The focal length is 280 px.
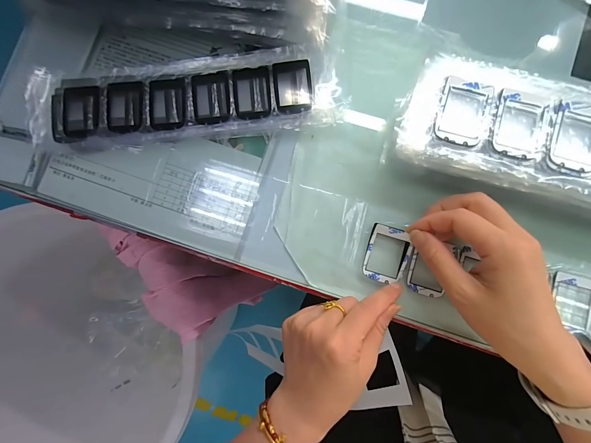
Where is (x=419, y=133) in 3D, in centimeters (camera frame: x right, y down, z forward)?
(9.5, -6.8, 21.7)

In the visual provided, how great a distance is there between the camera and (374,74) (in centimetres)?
28.1

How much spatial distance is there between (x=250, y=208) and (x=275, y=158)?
2.20 inches

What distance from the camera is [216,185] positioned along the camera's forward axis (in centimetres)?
28.0

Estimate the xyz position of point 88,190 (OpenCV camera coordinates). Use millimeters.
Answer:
(-207, -31, 283)

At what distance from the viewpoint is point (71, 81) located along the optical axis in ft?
0.955

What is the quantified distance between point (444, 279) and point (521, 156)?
107 mm

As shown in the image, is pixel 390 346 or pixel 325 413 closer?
pixel 325 413

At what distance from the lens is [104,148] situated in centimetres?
28.3

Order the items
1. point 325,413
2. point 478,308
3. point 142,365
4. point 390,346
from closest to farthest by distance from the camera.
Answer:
point 478,308 < point 325,413 < point 390,346 < point 142,365

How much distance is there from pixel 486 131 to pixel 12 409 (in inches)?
35.91

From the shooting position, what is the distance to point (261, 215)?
27.7 centimetres

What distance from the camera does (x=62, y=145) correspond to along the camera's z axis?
0.284m

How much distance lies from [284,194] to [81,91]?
0.755ft

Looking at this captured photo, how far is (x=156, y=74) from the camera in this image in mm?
286

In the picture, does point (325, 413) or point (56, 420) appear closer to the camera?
point (325, 413)

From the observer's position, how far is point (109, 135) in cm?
28.0

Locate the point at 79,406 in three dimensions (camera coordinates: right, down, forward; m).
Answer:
(-0.503, 0.432, 0.660)

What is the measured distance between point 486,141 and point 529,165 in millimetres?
36

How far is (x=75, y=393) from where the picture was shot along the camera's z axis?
672 mm

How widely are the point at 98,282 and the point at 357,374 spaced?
0.774 metres

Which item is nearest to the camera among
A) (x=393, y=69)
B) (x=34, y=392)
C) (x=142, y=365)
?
(x=393, y=69)

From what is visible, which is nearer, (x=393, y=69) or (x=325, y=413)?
(x=325, y=413)
